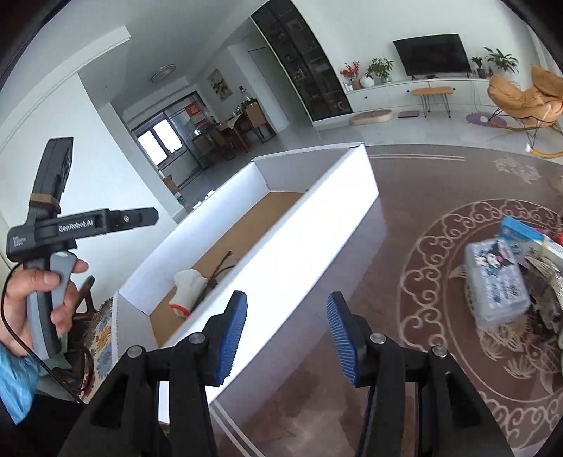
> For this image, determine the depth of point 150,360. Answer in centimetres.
6.3 cm
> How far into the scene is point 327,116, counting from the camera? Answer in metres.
3.247 m
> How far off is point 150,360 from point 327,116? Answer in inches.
154.6 in
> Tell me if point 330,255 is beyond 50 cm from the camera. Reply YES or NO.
NO
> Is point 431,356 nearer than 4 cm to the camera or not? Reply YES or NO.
NO
